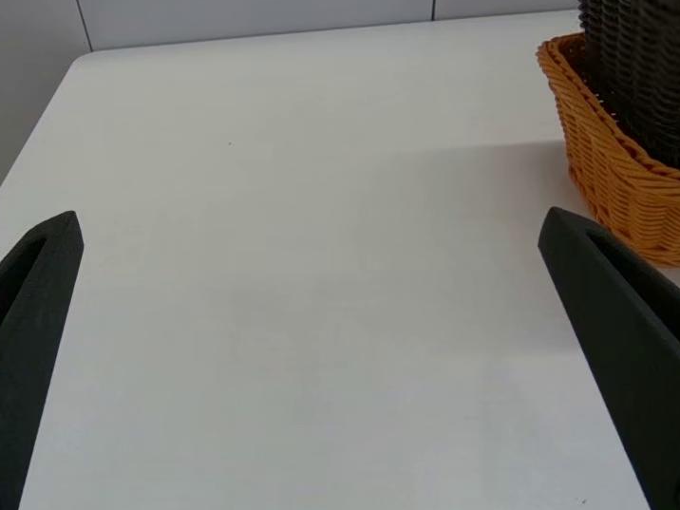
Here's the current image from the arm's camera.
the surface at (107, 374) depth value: 341 millimetres.
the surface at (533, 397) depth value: 332 millimetres.
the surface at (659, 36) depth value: 324 millimetres.
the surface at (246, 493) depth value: 290 millimetres.
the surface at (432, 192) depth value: 468 millimetres.
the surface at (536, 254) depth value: 416 millimetres.
